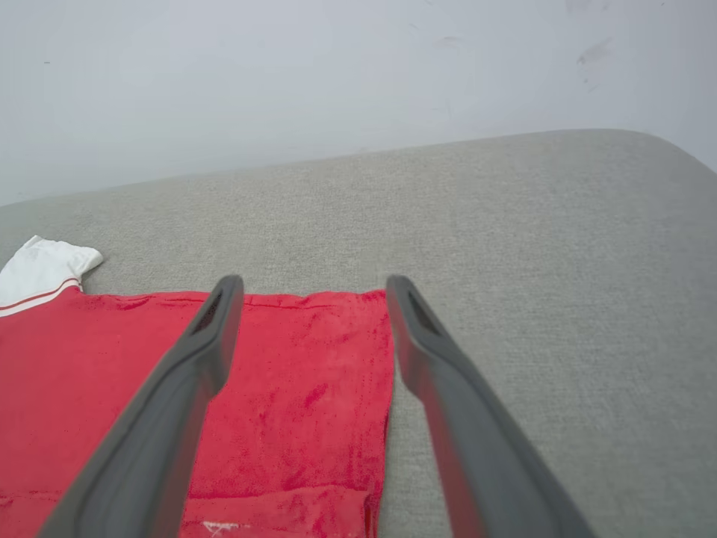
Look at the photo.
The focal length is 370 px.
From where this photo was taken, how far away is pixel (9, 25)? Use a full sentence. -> The distance from the camera to pixel (9, 25) comes out to 50.3 centimetres.
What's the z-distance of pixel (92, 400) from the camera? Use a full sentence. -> Seen from the camera, pixel (92, 400) lies at a depth of 22.8 centimetres.
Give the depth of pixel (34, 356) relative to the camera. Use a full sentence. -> Pixel (34, 356) lies at roughly 26.1 centimetres from the camera.
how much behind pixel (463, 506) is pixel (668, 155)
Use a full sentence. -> Seen from the camera, pixel (668, 155) lies further off than pixel (463, 506) by about 32.9 centimetres.
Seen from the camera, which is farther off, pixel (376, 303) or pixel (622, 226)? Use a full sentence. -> When pixel (376, 303) and pixel (622, 226) are compared by camera distance, the farther is pixel (622, 226).
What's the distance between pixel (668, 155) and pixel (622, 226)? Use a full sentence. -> The estimated distance from pixel (622, 226) to pixel (668, 155) is 15.4 centimetres.
